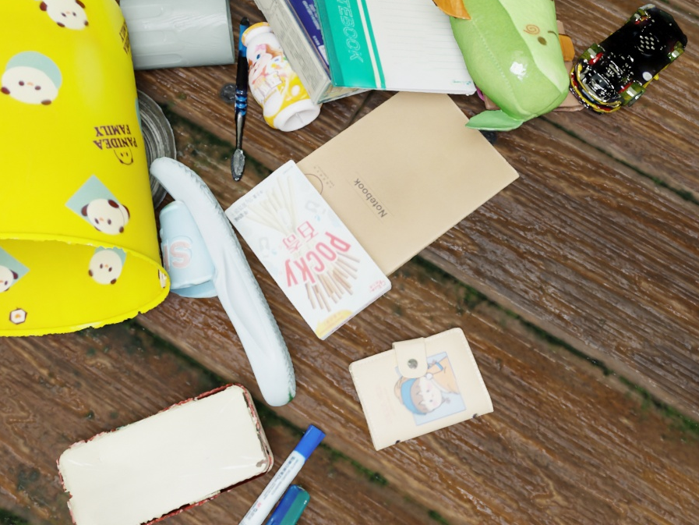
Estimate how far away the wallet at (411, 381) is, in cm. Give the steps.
Opposite edges: (360, 405), (477, 365)
True span ≈ 11.4 cm
Apparent span = √((477 - 360)² + (405 - 365)²) = 124 px
Focal length ≈ 720 px
Distance = focal length × true span / apparent span = 720 × 11.4 / 124 = 66.2 cm
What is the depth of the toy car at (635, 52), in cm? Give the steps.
Opposite edges: (579, 100), (676, 22)
True span ≈ 12.9 cm
Apparent span = √((676 - 579)² + (100 - 22)²) = 124 px
Distance = focal length × true span / apparent span = 720 × 12.9 / 124 = 74.9 cm
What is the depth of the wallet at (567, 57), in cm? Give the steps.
Opposite edges: (478, 96), (575, 97)
True span ≈ 10.0 cm
Apparent span = √((575 - 478)² + (97 - 96)²) = 97 px
Distance = focal length × true span / apparent span = 720 × 10.0 / 97 = 74.2 cm
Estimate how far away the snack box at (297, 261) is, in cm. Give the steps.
Opposite edges: (258, 184), (357, 313)
True span ≈ 15.6 cm
Apparent span = √((357 - 258)² + (313 - 184)²) = 163 px
Distance = focal length × true span / apparent span = 720 × 15.6 / 163 = 68.9 cm
